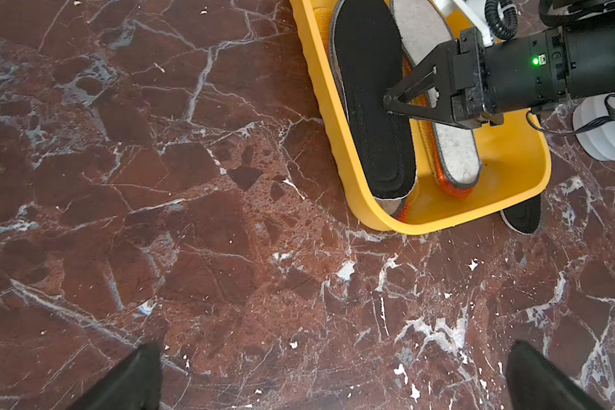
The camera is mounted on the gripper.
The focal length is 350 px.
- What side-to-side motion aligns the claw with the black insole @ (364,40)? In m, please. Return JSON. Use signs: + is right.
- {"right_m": 0.031}
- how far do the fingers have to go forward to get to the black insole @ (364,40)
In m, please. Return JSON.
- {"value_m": 0.342}
